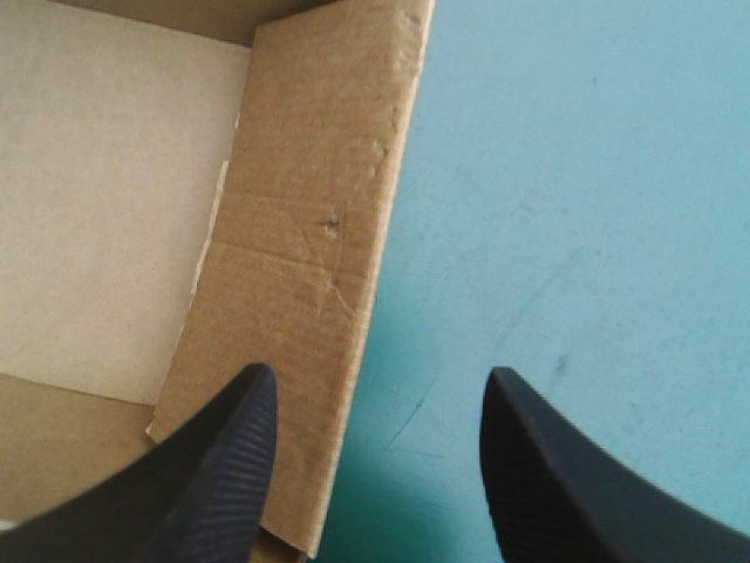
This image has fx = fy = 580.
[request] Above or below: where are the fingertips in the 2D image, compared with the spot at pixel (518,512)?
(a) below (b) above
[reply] (b)
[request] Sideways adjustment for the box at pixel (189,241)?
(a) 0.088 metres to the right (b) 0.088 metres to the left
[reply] (b)
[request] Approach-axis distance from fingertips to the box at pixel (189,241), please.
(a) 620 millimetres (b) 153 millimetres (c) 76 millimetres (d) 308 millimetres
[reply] (b)
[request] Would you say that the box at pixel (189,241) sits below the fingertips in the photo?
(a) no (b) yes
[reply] (a)
